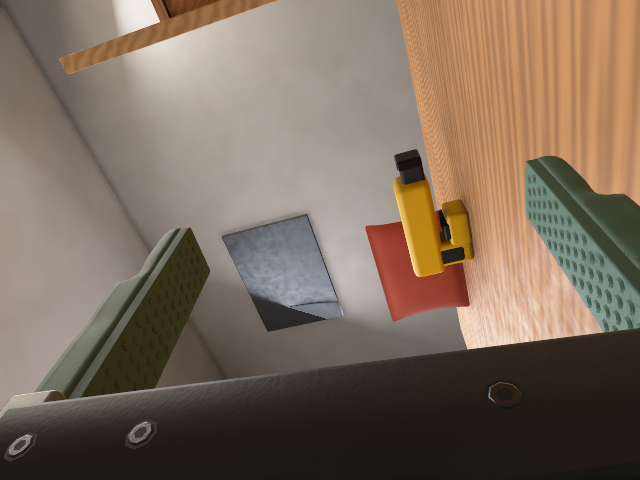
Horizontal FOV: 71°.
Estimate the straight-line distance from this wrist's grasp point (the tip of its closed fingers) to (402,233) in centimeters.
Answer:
130.8

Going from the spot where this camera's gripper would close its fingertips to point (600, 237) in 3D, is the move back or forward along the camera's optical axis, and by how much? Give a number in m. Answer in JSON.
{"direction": "back", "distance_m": 0.055}

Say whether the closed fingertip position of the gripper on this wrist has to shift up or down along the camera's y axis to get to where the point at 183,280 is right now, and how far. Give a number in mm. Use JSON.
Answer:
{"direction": "down", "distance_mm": 20}

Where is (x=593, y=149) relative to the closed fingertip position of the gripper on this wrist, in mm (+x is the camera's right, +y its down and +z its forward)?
(216, -69, 220)

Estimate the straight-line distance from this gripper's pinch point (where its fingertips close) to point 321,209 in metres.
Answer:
2.96

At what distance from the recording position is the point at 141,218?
10.468 feet

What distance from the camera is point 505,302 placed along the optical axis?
3.025 feet

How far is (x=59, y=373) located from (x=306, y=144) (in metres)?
2.84

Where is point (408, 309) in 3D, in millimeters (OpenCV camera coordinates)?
(315, 247, 1600)

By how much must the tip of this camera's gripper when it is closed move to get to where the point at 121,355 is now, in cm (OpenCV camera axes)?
(-5.9, 3.5, -4.2)

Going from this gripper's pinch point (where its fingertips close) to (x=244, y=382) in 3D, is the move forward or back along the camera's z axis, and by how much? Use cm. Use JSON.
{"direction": "back", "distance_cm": 8.3}

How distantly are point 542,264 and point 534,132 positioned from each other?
7.39 inches

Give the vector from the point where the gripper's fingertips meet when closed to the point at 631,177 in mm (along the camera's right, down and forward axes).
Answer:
(214, -39, 173)

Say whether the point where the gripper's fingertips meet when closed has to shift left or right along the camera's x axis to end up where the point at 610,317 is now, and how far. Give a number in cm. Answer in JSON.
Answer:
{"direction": "right", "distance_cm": 5.1}

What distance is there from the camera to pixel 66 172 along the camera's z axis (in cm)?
268.5

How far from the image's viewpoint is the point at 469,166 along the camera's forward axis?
0.95 m

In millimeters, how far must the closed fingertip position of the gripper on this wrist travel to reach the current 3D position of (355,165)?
2828

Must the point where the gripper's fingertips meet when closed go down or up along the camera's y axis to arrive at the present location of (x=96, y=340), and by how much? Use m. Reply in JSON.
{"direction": "down", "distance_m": 0.031}

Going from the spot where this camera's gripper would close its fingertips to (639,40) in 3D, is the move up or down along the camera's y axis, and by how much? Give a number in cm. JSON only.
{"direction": "up", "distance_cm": 11.6}

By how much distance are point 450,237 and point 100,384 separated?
3.645ft
